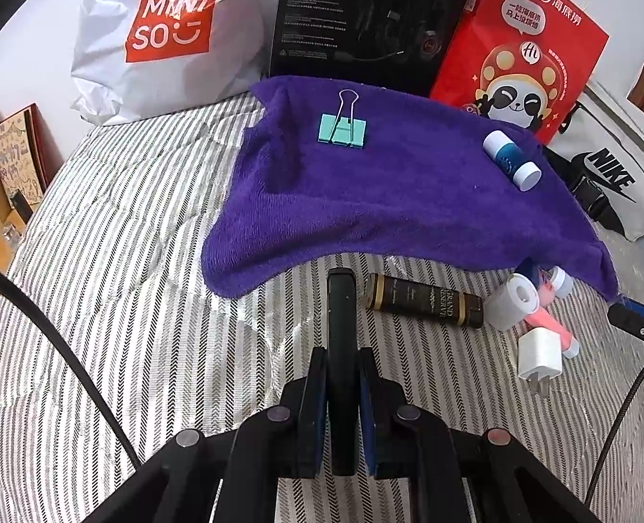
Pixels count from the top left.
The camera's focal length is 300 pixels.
From the camera, how far is the striped bedspread @ (130, 284), in centimetres? Leave out the unit. -> 15.7
From the camera, how far is point (346, 165), in centimetres? Leave out the unit. -> 23.9
From the camera, how far is point (184, 313), in centimetres? Leave out the unit. -> 15.2
From the camera, how far is point (233, 97), in centimetres? Leave out the unit. -> 30.5
From the camera, how far is point (392, 132), in centimetres? Leave out the unit. -> 28.7
From the camera, how far is point (109, 376), in centimetres? Leave out the unit. -> 12.3
Relative to the camera, is point (262, 436) farther off than point (190, 260)? -> No.
How far is point (262, 436) from point (346, 165), in centimetres? Leave out the unit. -> 21.8
